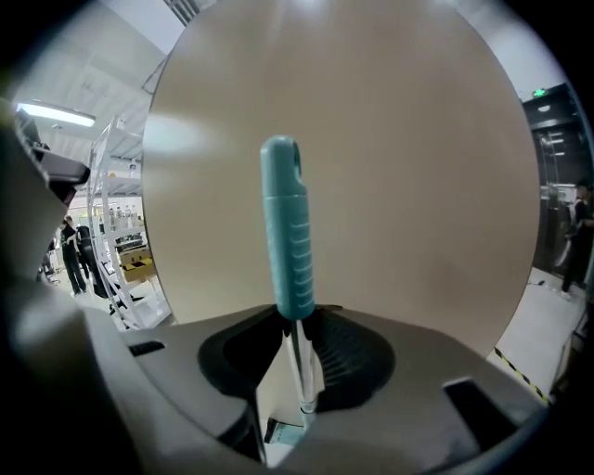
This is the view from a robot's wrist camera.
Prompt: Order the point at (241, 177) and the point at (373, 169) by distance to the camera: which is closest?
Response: It's the point at (373, 169).

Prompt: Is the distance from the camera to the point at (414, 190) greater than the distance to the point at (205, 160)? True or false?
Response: false

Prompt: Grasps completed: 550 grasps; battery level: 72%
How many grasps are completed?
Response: 550 grasps have been completed.

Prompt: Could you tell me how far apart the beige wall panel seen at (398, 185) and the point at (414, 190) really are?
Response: Around 0.8in, point to point.

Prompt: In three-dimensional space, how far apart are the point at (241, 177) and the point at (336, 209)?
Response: Roughly 4.5in.

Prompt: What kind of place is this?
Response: A lab or workshop

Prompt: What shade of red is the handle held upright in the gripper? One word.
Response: Teal

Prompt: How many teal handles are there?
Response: Just one

